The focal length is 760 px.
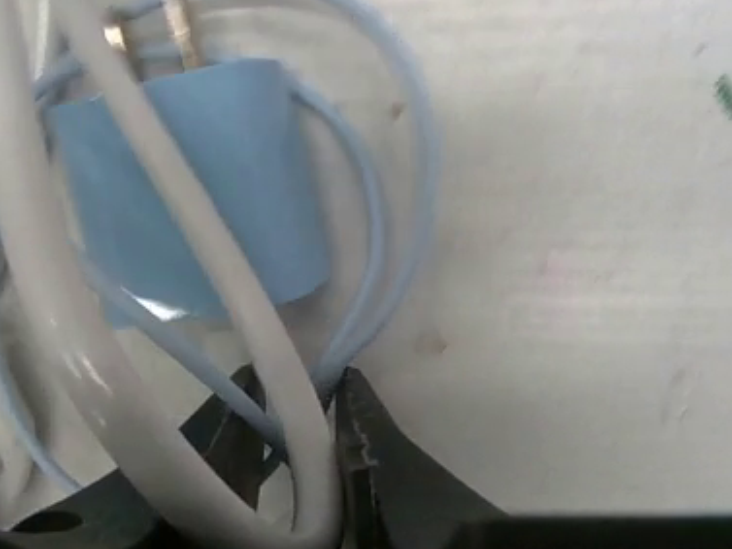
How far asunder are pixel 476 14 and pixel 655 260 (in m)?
0.058

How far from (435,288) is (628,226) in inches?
1.54

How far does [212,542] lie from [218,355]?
85 mm

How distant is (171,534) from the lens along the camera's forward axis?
0.239ft

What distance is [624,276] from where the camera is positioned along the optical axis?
0.152 m

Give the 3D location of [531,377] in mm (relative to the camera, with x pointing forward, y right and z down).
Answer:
(159, 34, 21)

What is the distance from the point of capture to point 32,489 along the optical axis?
0.571 feet

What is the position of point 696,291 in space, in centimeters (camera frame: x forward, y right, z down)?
(15.1, 6.4, 0.4)

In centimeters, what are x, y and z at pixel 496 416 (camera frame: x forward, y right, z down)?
(16.1, 2.7, 3.0)

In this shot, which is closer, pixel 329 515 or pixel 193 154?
pixel 329 515

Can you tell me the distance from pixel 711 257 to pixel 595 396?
36 mm

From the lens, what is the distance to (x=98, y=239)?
0.461ft

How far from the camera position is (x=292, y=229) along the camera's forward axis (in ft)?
0.461

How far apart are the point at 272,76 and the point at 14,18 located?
0.055 metres

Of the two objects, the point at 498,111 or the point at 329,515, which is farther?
the point at 498,111

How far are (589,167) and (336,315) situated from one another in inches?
2.28

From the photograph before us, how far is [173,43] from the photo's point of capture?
0.489 ft

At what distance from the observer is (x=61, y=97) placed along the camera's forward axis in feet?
0.504

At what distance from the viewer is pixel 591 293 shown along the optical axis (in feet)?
0.504

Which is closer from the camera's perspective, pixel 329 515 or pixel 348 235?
pixel 329 515

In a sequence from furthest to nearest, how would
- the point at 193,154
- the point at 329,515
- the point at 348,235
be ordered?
the point at 348,235
the point at 193,154
the point at 329,515

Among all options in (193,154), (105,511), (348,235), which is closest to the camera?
(105,511)

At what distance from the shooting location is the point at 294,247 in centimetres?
14.1
